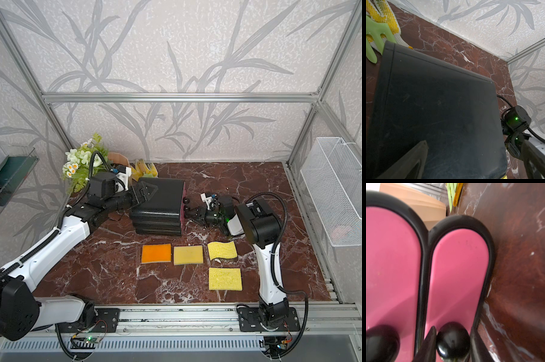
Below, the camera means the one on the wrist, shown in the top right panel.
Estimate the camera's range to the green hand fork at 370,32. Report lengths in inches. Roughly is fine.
11 in

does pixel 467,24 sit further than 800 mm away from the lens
Nope

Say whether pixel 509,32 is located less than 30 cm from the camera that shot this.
Nope

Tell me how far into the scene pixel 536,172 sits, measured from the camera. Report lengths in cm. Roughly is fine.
7 cm

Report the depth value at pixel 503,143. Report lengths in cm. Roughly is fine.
18 cm

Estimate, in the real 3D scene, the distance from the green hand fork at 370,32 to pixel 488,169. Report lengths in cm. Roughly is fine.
37 cm

